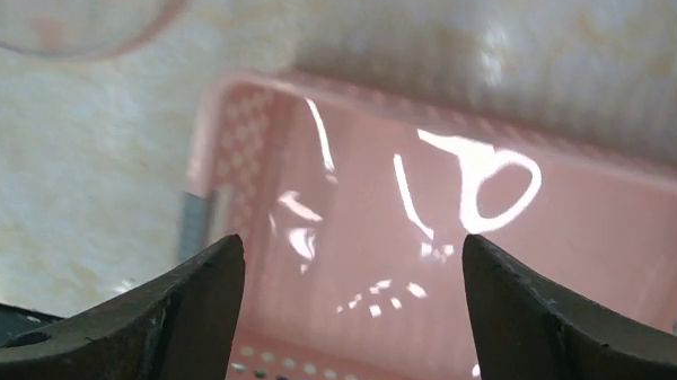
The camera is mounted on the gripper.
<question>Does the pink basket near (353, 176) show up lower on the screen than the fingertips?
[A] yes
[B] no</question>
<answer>[B] no</answer>
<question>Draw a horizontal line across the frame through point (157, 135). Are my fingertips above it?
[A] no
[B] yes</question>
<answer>[A] no</answer>
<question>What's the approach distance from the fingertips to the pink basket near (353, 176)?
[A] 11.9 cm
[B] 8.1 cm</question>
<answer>[A] 11.9 cm</answer>
